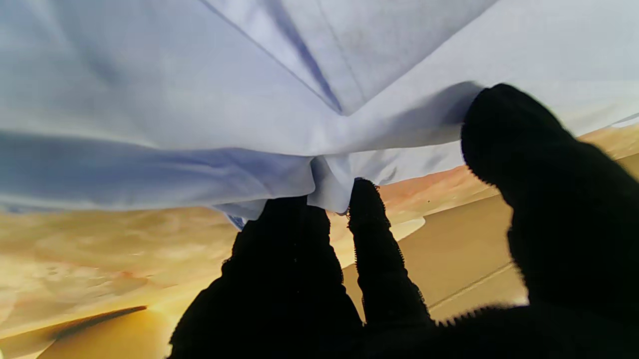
What's the depth of the spot at (108, 237) in this frame?
A. 6 inches B. 9 inches
Answer:
A
Find the distance between the spot at (251, 82) and the camera.
A. 3 inches B. 1 inch
Answer:
A
Find the distance between the spot at (490, 211) and the camera.
A. 11 inches B. 2 inches C. 5 inches
Answer:
A
Which sits closer to the camera, the spot at (103, 308) or the spot at (201, 16), in this frame?
A. the spot at (103, 308) B. the spot at (201, 16)
Answer:
B
